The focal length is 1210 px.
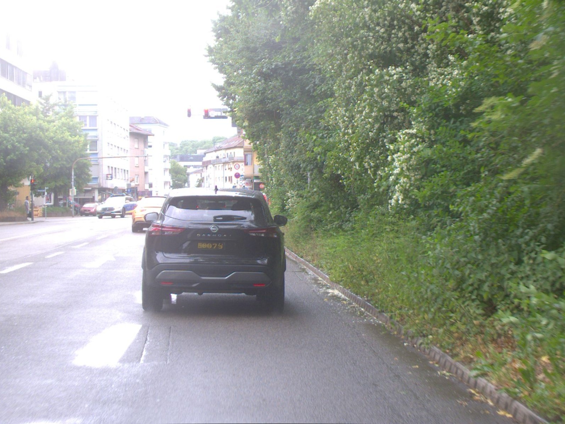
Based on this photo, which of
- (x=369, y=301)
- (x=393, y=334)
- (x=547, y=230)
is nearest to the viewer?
(x=547, y=230)

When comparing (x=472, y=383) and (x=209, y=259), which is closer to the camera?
(x=472, y=383)

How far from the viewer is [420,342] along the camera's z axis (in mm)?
12372

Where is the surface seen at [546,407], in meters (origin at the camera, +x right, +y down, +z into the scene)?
(1.61, 1.19, 7.44)

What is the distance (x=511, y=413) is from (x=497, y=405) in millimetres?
486

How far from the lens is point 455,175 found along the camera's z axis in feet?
43.4

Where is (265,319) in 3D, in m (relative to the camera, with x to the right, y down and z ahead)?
(-0.21, 1.29, 14.57)

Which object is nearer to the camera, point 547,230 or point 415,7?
point 547,230

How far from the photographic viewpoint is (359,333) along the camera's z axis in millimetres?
13492

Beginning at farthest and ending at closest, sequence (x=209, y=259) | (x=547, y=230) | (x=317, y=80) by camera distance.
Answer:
(x=317, y=80) > (x=209, y=259) > (x=547, y=230)

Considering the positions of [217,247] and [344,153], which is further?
[344,153]

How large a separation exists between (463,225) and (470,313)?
8.93ft

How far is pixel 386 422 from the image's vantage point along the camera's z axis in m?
8.29

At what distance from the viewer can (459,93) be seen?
1353cm

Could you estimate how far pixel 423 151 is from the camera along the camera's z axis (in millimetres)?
13864

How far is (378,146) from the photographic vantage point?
16496 mm

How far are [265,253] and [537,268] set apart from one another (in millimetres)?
4659

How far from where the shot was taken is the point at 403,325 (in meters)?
13.3

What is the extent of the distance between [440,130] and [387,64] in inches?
88.7

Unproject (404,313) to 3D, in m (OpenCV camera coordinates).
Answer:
(1.35, 1.11, 13.44)

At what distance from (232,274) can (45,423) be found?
21.2 ft

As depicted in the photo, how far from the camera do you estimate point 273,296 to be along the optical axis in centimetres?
1500

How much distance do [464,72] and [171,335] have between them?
176 inches
